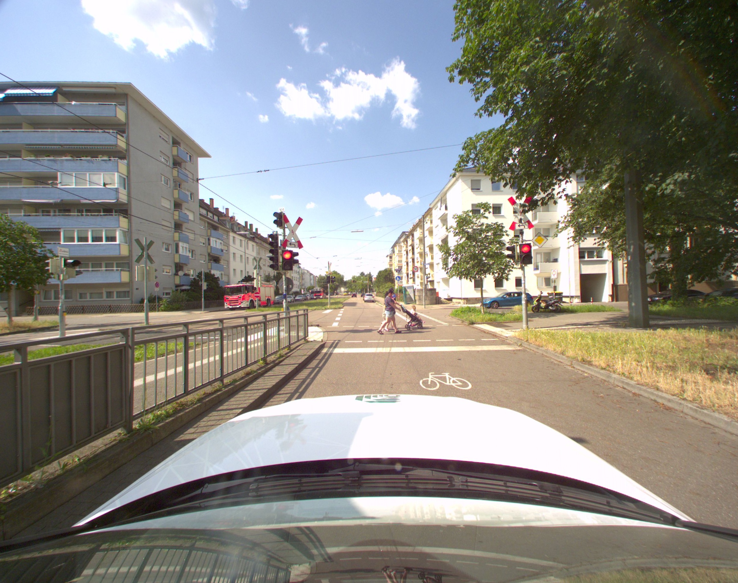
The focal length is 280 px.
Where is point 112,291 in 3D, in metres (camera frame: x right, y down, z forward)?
(-27.13, 0.21, 28.58)

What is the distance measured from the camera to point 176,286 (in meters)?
36.6

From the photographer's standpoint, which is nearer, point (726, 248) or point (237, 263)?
point (726, 248)

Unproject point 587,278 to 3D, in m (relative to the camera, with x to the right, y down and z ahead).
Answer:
(24.45, -1.23, 31.58)

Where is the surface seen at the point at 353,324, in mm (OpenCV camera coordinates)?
(-984, 1622, 13097)

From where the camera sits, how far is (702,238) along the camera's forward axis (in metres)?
10.5

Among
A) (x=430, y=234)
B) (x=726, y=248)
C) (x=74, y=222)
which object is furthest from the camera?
(x=430, y=234)

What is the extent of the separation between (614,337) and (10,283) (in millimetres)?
27929

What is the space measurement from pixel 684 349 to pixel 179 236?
43.4m

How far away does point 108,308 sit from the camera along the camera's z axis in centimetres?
2821

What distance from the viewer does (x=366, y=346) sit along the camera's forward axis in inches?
295

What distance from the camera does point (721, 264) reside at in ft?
36.6

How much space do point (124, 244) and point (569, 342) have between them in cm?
3732

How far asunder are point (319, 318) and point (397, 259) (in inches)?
2362

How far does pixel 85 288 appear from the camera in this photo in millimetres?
28365

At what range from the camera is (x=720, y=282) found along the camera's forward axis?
11680 millimetres

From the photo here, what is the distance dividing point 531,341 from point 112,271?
128ft

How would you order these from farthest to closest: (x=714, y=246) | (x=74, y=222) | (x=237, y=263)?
(x=237, y=263) → (x=74, y=222) → (x=714, y=246)

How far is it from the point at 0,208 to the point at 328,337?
4193 cm

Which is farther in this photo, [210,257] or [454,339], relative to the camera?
[210,257]

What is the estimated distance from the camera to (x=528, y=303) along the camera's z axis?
23.2 meters

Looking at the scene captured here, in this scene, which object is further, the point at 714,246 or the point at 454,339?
the point at 714,246

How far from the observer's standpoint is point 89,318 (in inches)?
961
